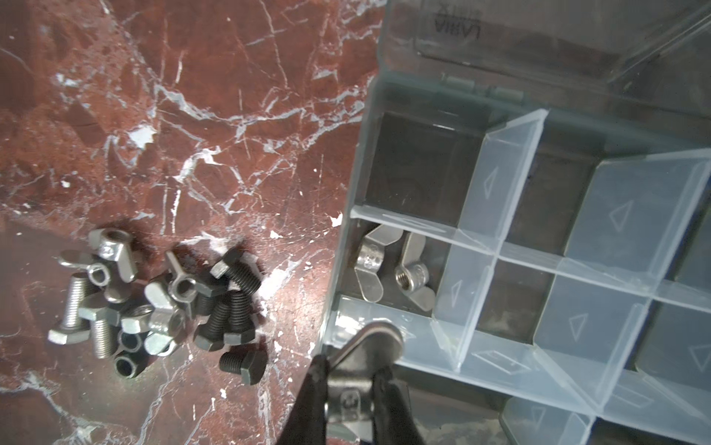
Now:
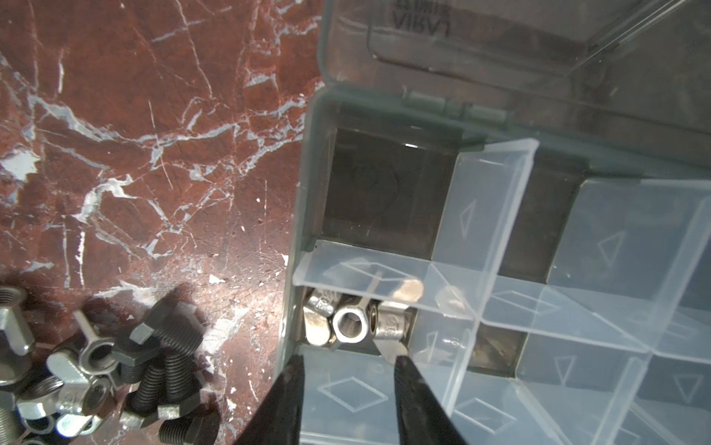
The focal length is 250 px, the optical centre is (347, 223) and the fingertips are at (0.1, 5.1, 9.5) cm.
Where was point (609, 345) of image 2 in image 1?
[612, 288]
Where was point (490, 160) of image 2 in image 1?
[510, 136]
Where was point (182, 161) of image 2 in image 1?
[259, 136]
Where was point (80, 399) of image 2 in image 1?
[167, 321]
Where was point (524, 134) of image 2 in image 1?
[537, 106]
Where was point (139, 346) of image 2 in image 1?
[216, 280]
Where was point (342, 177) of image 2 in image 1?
[385, 154]
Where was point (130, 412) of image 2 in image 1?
[203, 336]
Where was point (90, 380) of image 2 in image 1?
[173, 308]
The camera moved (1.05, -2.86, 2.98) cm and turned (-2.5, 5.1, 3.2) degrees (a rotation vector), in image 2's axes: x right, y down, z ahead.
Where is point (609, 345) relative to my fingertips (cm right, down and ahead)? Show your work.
In image 1: (612, 288)
Lens distortion: small
With the camera's turn undone = (612, 288) rotated by (2.5, -5.1, -3.2) degrees = (569, 259)
Disparity in y = 259 − 345 = -86 px
Pixels from centre = 259 − 223 = 36 px
Depth = (focal length × move down − pixels from centre × move ahead) ÷ disparity = (250 × (-2.86) − 36 × 2.98) ÷ (-86) = (-715 − 107.28) ÷ (-86) = -822.28 ÷ (-86) = 9.6 cm
Right of the camera ≈ 10.1 cm
Down from the camera ≈ 4.4 cm
Offset = (right, down, depth) − fingertips = (10.1, 4.4, 9.6) − (0.1, 5.1, 9.5) = (10.0, -0.7, 0.1) cm
Between the fingers? no
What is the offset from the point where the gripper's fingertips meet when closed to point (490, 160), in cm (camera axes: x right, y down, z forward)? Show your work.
In image 1: (510, 136)
Lens distortion: small, but non-square pixels can throw off triangulation
Depth ≈ 10.3 cm
Right of the camera ≈ 5.9 cm
Down from the camera ≈ -2.4 cm
Offset = (right, down, depth) − fingertips = (5.9, -2.4, 10.3) − (0.1, 5.1, 9.5) = (5.8, -7.5, 0.8) cm
Between the fingers? no
